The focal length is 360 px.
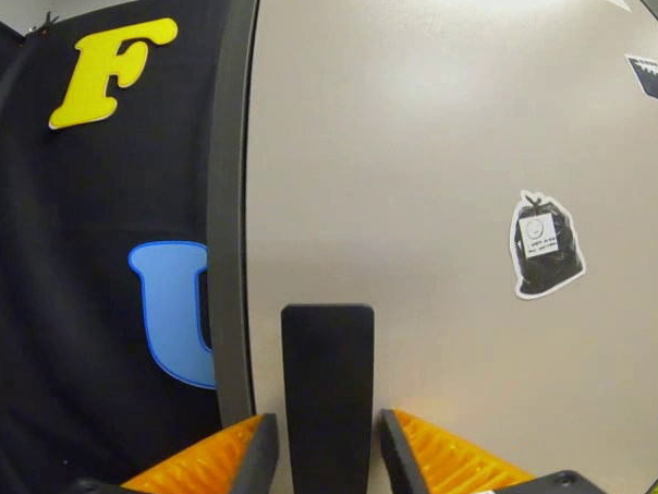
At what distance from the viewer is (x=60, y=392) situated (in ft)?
1.82

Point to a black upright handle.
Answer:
(327, 418)

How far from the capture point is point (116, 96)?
2.144 feet

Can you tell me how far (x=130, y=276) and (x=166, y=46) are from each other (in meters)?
0.63

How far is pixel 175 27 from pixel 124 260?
673mm

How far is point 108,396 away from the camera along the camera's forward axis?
570 millimetres

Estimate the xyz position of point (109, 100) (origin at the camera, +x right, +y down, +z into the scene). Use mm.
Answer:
(-508, -397, 652)

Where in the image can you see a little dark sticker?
(652, 80)

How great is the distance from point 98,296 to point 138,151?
1.148 ft

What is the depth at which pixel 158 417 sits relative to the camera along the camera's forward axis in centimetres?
57.7

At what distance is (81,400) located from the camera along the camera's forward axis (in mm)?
560

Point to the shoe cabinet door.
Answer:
(483,216)

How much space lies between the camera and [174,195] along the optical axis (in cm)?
64.5

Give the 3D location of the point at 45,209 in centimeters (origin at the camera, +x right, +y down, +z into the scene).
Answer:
(-63.3, -10.5, 61.0)

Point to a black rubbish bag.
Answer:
[546,245]

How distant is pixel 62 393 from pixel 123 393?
0.17 metres

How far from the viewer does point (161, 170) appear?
25.54 inches

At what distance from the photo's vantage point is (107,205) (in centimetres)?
62.9
